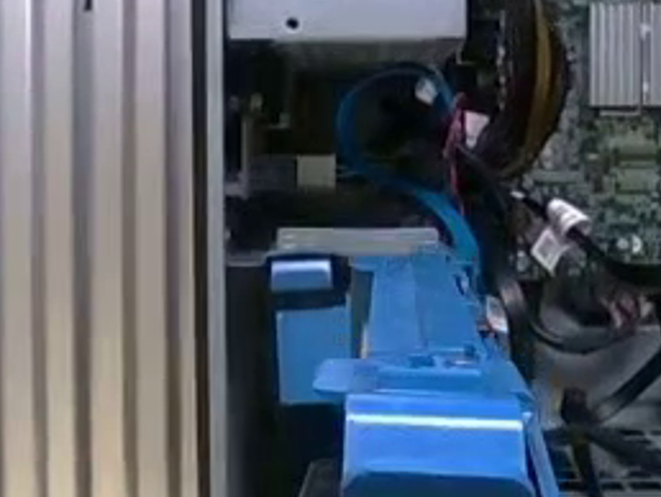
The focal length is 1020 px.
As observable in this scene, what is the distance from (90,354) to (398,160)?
0.583ft

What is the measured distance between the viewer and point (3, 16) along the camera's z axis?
1.408 feet

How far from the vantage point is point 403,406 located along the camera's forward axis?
0.116m

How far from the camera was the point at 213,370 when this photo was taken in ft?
0.876

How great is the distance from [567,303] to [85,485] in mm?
220

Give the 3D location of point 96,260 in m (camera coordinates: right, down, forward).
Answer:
(-0.101, 0.005, 0.438)

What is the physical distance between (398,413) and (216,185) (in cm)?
15.7

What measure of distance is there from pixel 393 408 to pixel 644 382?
313mm

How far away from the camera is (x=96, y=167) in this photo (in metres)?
0.435

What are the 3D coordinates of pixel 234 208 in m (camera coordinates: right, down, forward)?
(-0.027, -0.012, 0.288)

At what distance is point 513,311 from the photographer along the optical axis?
312 millimetres

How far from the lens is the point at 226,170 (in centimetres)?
28.9

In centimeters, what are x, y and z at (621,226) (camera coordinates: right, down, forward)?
(11.8, -0.9, 41.0)

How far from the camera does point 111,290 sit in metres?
0.438

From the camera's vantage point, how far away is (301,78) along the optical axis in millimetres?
337

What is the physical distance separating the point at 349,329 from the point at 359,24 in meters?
0.079

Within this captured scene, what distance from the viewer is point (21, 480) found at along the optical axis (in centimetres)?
44.5
